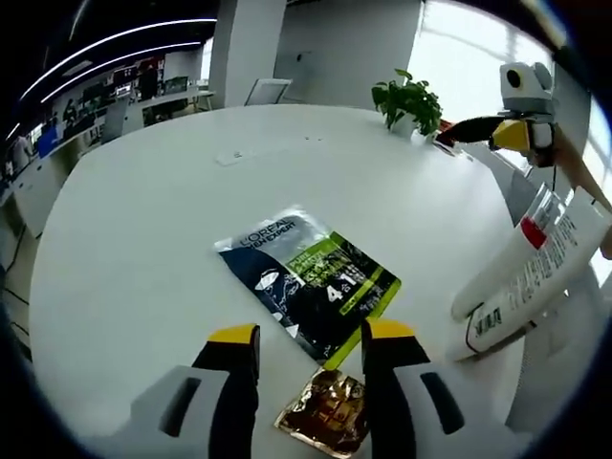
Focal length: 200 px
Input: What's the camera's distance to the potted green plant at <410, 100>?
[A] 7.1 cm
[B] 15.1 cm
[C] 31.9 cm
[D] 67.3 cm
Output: [D] 67.3 cm
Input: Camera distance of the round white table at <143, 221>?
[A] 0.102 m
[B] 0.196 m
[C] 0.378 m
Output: [B] 0.196 m
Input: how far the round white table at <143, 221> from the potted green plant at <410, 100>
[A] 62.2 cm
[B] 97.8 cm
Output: [B] 97.8 cm
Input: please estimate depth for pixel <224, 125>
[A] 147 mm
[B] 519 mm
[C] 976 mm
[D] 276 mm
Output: [B] 519 mm
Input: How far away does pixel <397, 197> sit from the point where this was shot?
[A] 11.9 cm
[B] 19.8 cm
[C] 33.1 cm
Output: [C] 33.1 cm
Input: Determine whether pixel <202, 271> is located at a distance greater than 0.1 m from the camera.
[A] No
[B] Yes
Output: [B] Yes
